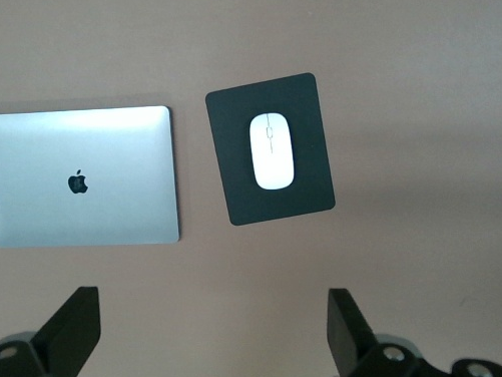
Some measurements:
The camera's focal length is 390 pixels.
Of the two objects the white mouse and the laptop, which is shorter lengthwise in real life?

the white mouse

To reach the laptop, which way would the white mouse need to slide across the image, right or left?

left

